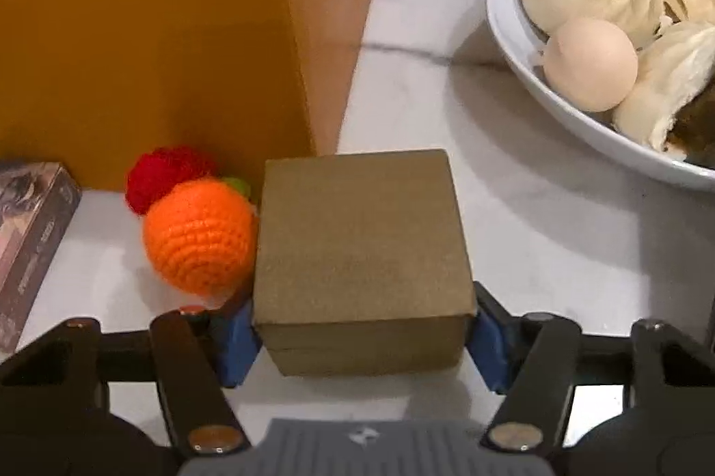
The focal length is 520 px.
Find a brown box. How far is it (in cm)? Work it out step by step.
Position in the image: (363, 259)
Edges: (255, 271), (468, 258)
Size in pixels = √((468 - 255)² + (271 - 258)²) = 213 px
Real size ≈ 5.1 cm
Depth = focal length · real size / size in pixels = 520 · 5.1 / 213 = 12.5 cm
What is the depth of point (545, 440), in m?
0.056
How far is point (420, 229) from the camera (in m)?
0.125
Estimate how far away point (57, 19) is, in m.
0.140
